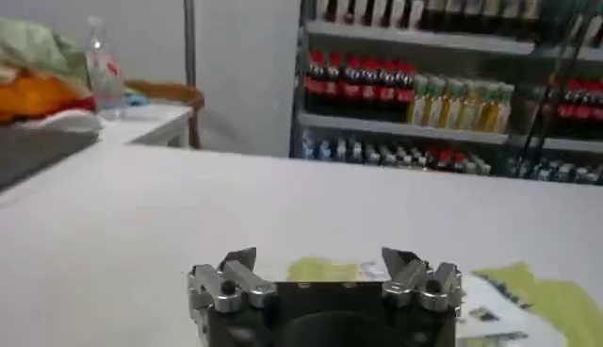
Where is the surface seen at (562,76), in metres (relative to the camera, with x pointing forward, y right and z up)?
(1.132, 0.955, 0.369)

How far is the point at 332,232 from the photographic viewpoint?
0.383 metres

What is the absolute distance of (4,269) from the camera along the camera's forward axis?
280 millimetres

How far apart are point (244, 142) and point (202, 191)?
153.2cm

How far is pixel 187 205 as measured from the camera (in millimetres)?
414

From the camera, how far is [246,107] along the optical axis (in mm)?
1864

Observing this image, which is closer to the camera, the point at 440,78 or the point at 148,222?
the point at 148,222

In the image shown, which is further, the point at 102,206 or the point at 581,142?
the point at 581,142

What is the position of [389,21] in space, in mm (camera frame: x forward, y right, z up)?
(1202, 338, 606)

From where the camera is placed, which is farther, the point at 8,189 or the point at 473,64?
the point at 473,64

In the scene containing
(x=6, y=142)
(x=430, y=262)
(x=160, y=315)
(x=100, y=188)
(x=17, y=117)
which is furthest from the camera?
(x=17, y=117)

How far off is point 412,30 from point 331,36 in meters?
0.416

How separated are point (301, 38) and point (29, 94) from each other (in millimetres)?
795

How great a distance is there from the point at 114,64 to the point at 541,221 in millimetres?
906

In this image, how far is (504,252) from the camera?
0.375 meters

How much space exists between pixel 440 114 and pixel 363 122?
1.103ft

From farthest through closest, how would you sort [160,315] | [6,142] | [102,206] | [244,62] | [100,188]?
[244,62]
[6,142]
[100,188]
[102,206]
[160,315]

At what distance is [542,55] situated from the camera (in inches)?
46.19

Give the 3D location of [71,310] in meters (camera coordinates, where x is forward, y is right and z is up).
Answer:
(0.244, -0.183, -0.105)

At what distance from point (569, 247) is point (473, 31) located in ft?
3.676

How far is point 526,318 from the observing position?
277mm

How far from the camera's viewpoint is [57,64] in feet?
2.379

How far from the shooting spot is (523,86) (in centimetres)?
125.7
